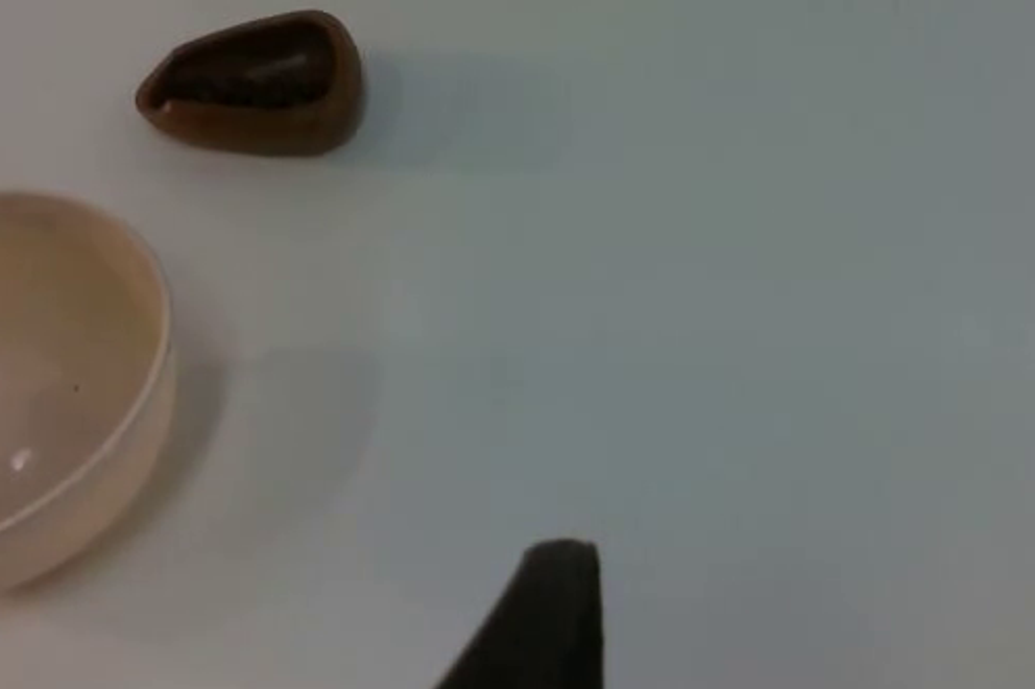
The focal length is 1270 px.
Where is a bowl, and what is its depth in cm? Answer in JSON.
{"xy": [63, 381], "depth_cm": 47.0}
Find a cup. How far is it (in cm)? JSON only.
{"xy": [255, 86], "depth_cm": 55.1}
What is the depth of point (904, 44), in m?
0.587
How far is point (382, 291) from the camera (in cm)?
49.9
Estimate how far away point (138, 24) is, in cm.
61.1
